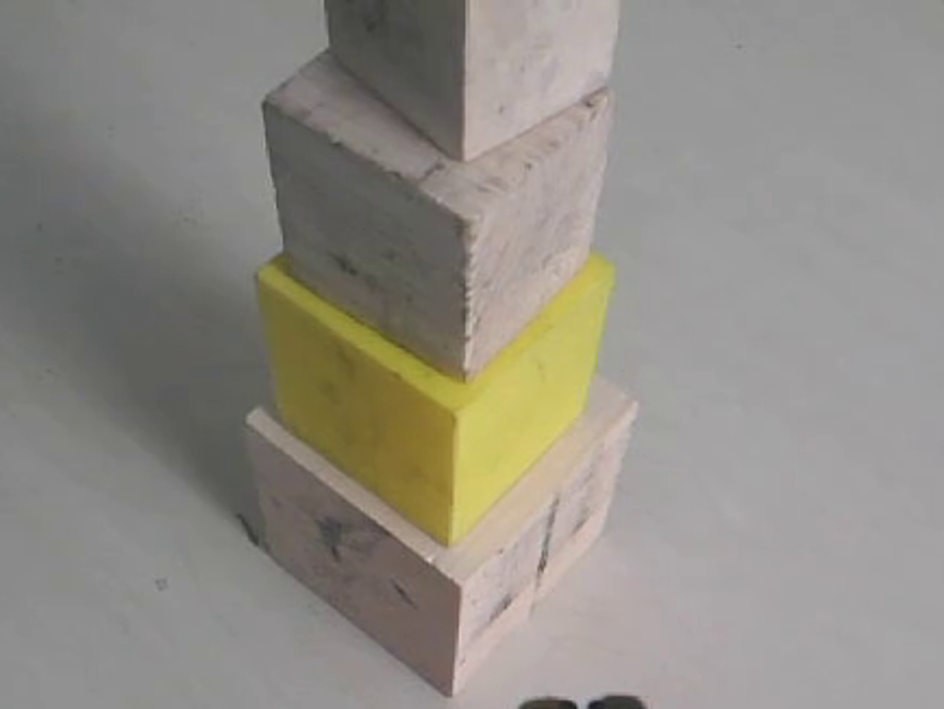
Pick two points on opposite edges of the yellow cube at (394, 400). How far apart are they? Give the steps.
Actual size ≈ 8.2 cm
Edges: (278, 401), (586, 399)
Size in pixels = √((586 − 278)² + (401 − 399)²) = 308 px
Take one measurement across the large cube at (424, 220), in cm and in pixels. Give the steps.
Actual size ≈ 6.8 cm
Edges: (280, 202), (590, 242)
Size in pixels = √((590 − 280)² + (242 − 202)²) = 313 px
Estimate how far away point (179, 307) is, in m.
0.412
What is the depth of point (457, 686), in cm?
33.4
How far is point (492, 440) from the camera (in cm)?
25.6
